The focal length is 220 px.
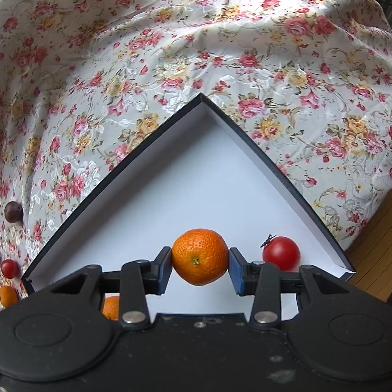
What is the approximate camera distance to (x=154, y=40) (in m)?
0.266

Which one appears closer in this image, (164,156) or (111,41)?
(164,156)

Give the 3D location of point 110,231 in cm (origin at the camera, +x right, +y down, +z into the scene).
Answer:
(-9.8, 4.1, 24.0)

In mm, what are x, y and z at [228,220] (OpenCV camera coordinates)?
(32, 24, 216)

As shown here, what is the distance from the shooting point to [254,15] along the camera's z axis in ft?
0.705

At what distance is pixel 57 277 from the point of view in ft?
0.828

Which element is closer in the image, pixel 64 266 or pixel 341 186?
pixel 341 186

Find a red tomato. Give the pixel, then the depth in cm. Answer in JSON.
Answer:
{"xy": [281, 253], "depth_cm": 17.8}

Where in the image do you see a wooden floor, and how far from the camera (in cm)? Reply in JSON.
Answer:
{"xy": [388, 247], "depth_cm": 50.3}

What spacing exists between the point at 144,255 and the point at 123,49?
30.0 cm

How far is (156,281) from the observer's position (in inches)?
3.59

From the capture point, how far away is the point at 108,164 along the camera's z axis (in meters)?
0.253

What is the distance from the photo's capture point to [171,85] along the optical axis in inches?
9.65

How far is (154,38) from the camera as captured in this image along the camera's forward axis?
0.267 metres

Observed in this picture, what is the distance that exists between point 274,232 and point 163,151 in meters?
0.140

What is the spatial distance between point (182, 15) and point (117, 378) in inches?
14.95

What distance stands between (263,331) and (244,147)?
7.00 inches

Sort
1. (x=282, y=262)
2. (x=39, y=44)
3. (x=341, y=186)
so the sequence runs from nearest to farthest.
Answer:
1. (x=282, y=262)
2. (x=341, y=186)
3. (x=39, y=44)

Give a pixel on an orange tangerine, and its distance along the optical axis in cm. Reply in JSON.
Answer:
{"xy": [200, 261], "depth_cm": 12.2}

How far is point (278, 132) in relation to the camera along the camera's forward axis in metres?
0.217
